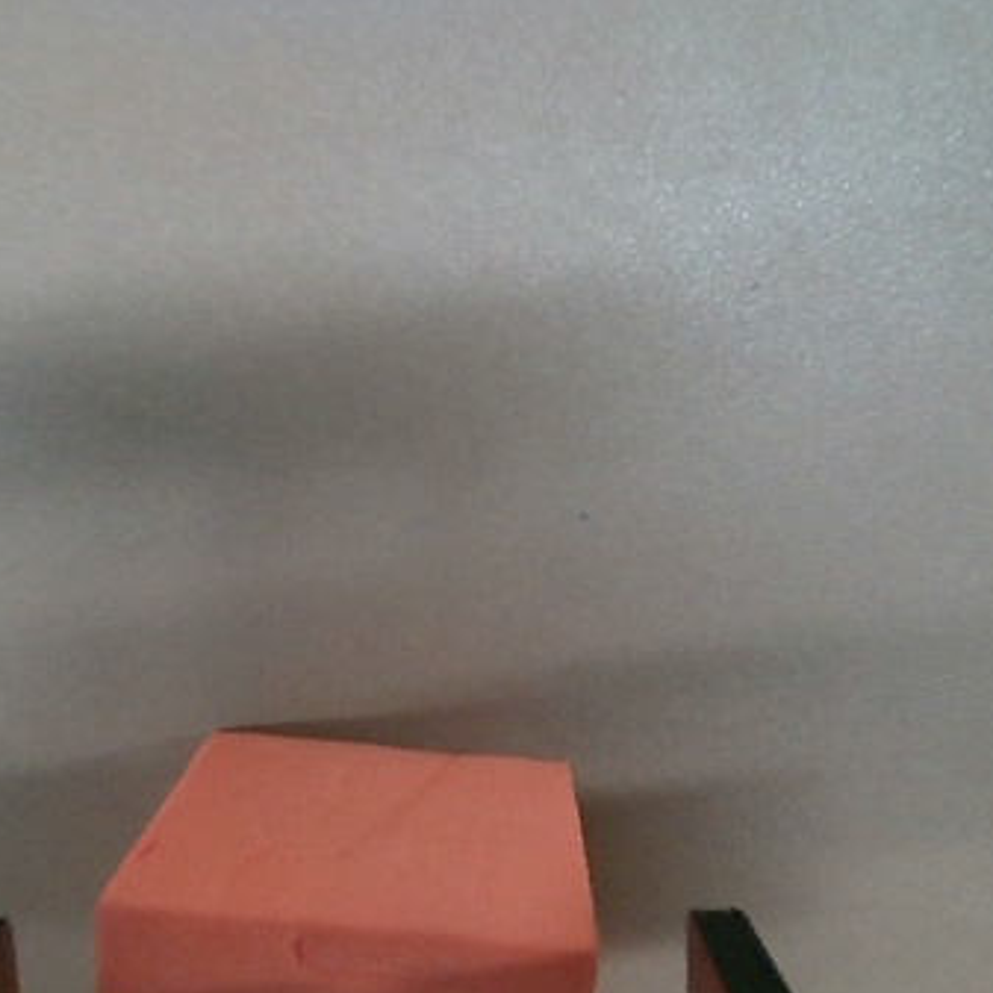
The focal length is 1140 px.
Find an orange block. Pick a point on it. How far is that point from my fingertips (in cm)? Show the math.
Where the fingertips would meet: at (356, 929), depth: about 16.4 cm
Orange block: at (349, 929), depth: about 13.8 cm
Forward = object depth - fingertip depth = 13.8 - 16.4 = -2.6 cm
Right of the fingertips: about 0.1 cm
Down from the fingertips: about -0.9 cm
Total distance = sqrt(forward^2 + right^2 + down^2) = sqrt((-2.6)^2 + 0.1^2 + (-0.9)^2) = 2.8 cm
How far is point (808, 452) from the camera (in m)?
0.185
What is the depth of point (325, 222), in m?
0.181
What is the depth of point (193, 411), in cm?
18.8
